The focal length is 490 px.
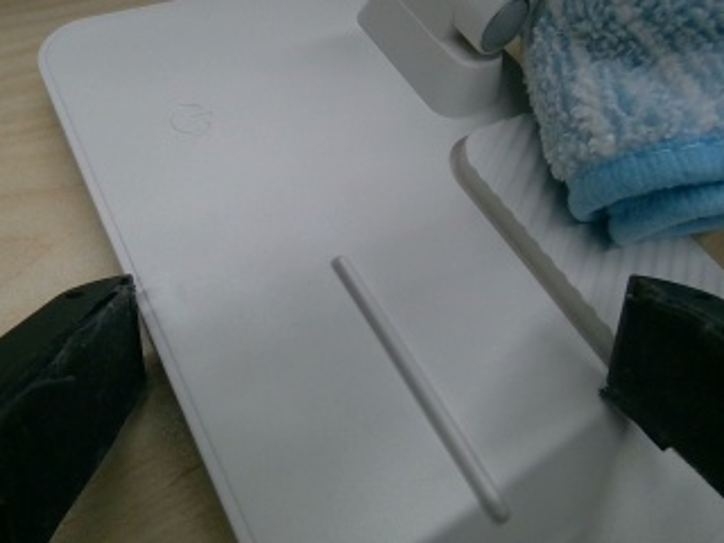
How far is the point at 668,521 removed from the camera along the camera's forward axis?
0.085m

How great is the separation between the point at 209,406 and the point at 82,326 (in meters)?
0.024

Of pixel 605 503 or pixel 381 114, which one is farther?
pixel 381 114

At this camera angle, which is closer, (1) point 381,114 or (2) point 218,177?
(2) point 218,177

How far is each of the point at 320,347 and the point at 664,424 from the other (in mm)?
56

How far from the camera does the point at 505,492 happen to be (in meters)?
0.080

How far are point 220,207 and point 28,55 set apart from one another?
0.083m

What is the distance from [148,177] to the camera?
0.102m

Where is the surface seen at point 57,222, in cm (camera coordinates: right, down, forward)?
(-6.8, -1.1, 10.6)

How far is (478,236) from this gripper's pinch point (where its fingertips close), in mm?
27

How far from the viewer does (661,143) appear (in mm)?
97

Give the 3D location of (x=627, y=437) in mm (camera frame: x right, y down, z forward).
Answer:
(47, 29, 89)

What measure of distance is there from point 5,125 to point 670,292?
0.147m

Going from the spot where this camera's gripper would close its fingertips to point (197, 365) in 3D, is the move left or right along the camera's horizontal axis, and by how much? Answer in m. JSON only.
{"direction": "left", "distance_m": 0.032}

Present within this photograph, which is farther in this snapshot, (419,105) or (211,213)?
(419,105)

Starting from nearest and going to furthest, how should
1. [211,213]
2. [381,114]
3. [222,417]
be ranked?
[222,417]
[211,213]
[381,114]

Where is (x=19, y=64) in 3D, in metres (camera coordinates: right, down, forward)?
(-0.094, -0.057, 0.127)

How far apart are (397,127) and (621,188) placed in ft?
0.173

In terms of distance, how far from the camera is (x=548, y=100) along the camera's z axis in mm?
113

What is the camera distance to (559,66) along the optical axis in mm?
110

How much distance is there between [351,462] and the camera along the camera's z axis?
76 millimetres

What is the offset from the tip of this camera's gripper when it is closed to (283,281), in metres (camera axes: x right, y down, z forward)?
(-0.018, -0.005, -0.022)

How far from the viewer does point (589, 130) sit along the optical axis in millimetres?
104

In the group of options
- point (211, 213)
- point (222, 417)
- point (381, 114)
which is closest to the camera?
point (222, 417)

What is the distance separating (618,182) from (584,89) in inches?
0.86

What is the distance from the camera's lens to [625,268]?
10.9 cm

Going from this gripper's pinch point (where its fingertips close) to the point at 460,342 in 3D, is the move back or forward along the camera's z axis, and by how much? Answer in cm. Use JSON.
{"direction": "back", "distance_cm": 2.3}
